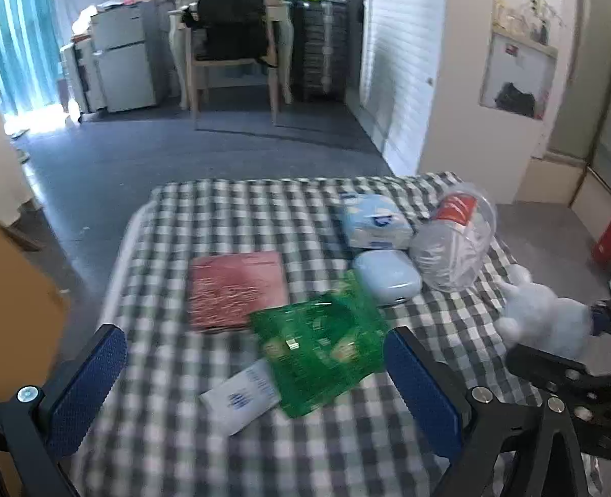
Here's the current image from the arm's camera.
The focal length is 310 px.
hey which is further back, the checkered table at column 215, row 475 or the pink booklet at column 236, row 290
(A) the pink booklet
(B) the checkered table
A
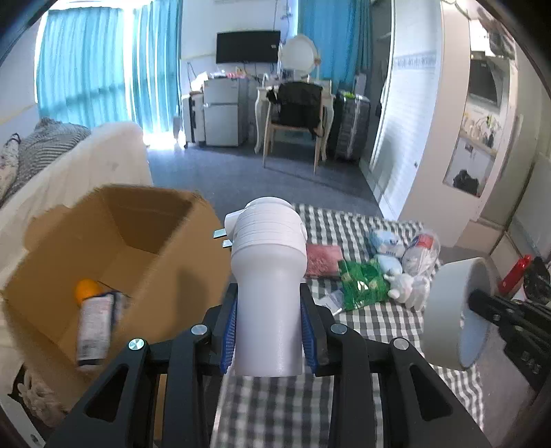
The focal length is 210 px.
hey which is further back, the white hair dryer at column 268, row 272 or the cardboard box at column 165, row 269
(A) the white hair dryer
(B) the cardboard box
B
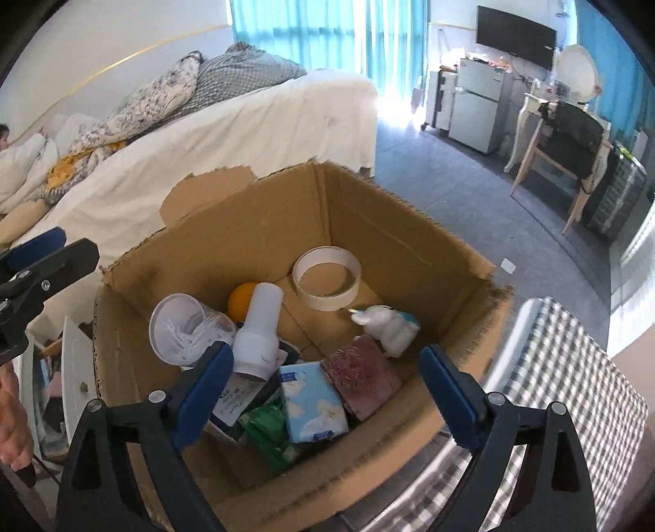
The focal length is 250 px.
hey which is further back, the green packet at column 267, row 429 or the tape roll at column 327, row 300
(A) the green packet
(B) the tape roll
B
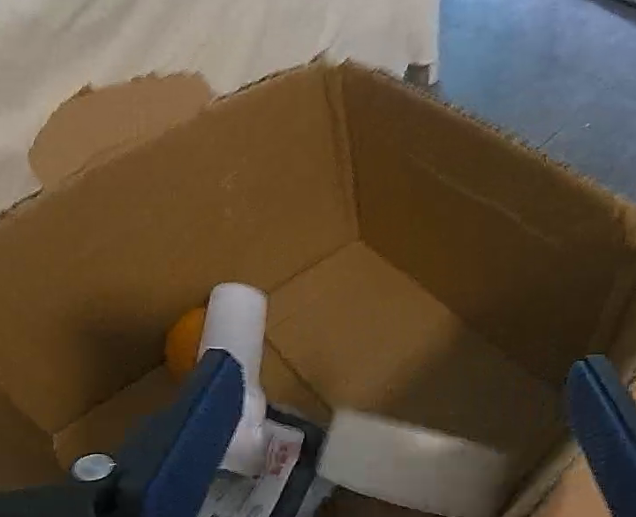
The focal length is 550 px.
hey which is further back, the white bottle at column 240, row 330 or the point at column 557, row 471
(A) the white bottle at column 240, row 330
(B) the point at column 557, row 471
A
